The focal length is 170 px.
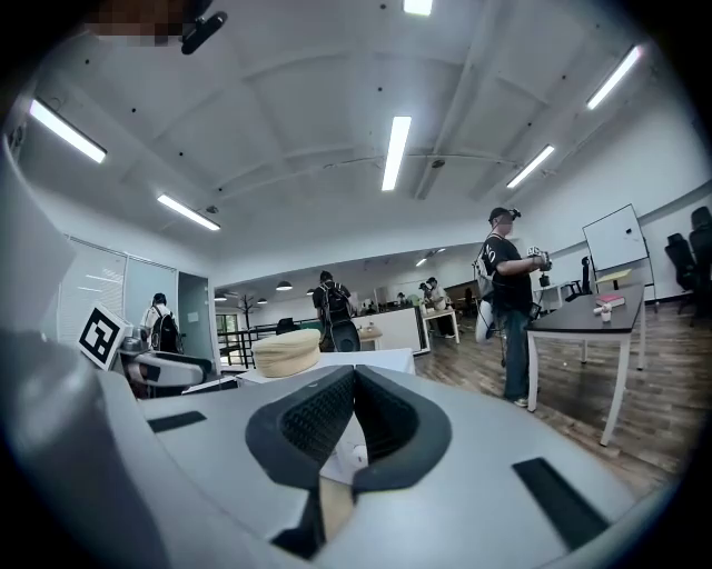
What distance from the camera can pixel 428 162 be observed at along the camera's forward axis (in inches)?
101.14

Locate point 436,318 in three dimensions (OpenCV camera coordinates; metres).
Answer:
(2.245, 0.953, 4.245)

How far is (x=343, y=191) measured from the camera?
3.540 metres

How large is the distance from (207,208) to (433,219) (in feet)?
14.526

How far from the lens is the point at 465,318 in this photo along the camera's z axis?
5.135 metres

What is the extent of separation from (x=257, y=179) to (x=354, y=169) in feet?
6.298

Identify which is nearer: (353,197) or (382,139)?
(382,139)

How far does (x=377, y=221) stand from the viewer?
3.624m

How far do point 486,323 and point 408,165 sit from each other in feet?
10.103

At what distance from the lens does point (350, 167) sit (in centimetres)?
285.2

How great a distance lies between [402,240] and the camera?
11.671ft

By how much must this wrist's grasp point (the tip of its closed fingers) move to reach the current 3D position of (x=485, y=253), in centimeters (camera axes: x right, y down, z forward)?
(118.4, -31.7, 116.1)

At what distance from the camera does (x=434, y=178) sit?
2.948 meters

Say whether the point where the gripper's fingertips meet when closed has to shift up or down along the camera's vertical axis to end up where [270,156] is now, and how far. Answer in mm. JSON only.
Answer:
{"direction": "up", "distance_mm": 2253}

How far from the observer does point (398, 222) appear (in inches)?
142.07

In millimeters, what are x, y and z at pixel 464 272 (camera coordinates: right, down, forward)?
(3855, -370, 5245)

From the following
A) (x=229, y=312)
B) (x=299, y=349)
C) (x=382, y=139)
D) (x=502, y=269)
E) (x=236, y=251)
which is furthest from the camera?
(x=229, y=312)

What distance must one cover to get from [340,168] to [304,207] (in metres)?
1.323

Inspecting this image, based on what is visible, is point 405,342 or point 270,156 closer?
point 270,156

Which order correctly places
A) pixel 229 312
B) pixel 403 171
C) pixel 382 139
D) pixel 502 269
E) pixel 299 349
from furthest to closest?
pixel 229 312
pixel 403 171
pixel 382 139
pixel 502 269
pixel 299 349

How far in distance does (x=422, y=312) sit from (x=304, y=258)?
2946 mm

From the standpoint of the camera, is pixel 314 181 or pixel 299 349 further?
pixel 314 181

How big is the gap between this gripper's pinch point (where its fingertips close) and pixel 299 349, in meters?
0.344

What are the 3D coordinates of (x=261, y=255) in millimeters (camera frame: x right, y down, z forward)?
(-2156, -667, 3632)

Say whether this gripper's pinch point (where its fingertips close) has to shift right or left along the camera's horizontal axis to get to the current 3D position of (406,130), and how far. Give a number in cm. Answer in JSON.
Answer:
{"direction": "right", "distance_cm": 56.4}

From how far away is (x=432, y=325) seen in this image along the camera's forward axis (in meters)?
4.885

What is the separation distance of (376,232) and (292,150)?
2.305 meters
